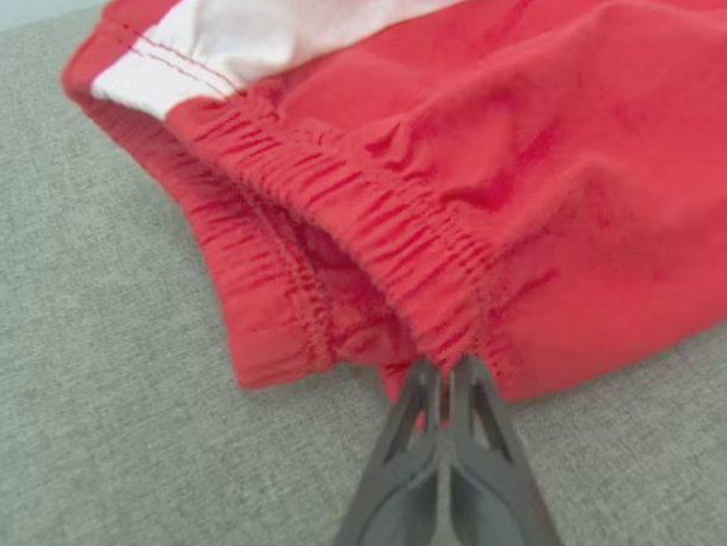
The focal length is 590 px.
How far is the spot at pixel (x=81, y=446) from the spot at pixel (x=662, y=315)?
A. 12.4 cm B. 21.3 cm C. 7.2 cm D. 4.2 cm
A
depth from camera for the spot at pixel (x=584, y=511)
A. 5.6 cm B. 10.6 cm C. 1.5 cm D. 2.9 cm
B
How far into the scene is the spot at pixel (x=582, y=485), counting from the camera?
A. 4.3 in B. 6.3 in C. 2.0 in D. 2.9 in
A
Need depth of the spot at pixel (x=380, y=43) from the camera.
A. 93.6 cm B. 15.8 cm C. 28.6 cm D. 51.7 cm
B
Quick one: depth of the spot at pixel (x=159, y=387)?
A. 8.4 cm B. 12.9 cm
B
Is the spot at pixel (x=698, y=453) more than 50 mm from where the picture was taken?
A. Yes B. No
A
